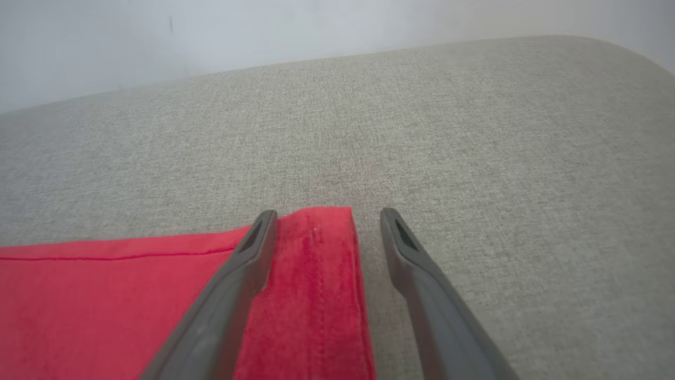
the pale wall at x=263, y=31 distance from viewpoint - 32.3 centimeters.
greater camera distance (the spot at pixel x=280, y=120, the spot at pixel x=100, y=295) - The spot at pixel x=280, y=120.
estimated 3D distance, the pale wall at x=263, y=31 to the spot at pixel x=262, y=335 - 36.0 centimeters.
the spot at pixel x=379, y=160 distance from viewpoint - 13.4 centimeters.
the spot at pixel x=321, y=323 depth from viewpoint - 9.1 centimeters.
